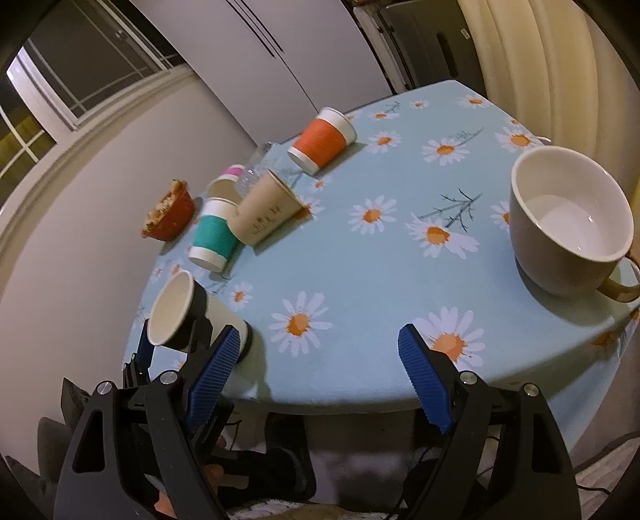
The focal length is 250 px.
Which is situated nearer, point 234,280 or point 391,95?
point 234,280

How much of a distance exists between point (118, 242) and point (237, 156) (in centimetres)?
101.1

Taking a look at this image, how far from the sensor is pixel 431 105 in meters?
0.316

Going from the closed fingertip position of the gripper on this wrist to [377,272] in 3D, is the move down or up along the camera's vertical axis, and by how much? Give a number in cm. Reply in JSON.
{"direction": "up", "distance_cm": 3.1}

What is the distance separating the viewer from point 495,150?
0.208 m

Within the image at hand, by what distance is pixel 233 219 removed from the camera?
29.5 cm

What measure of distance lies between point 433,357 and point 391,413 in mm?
516

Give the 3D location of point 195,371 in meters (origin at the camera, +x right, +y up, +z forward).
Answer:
(-0.045, -0.039, 0.078)

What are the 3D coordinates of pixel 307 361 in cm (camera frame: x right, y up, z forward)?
(-0.8, -8.1, 19.9)

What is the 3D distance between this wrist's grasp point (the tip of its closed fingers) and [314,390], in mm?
81

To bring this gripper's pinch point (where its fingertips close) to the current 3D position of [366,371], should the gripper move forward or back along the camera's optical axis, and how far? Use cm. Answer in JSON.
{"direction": "forward", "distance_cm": 4.0}

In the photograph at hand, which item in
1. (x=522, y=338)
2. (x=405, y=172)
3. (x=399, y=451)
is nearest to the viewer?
(x=522, y=338)

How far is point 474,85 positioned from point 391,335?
1220 millimetres

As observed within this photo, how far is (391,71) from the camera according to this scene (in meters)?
1.043

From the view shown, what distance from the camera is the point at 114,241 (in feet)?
2.105

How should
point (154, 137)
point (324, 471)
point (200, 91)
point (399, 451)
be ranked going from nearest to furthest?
point (399, 451) < point (324, 471) < point (154, 137) < point (200, 91)

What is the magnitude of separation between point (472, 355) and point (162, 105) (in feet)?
4.905

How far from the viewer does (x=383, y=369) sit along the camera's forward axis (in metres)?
0.164

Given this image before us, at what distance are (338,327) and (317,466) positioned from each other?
527 mm

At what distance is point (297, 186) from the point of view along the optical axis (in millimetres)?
365

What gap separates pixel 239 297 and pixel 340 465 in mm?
497

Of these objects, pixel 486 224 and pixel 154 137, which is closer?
pixel 486 224

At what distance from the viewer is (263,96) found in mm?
1293

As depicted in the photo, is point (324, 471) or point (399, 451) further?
point (324, 471)

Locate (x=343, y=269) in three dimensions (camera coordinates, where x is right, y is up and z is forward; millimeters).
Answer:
(25, -3, 233)

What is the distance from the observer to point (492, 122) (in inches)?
9.03

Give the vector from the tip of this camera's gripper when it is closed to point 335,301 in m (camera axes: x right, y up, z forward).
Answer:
(0.015, 0.005, 0.089)
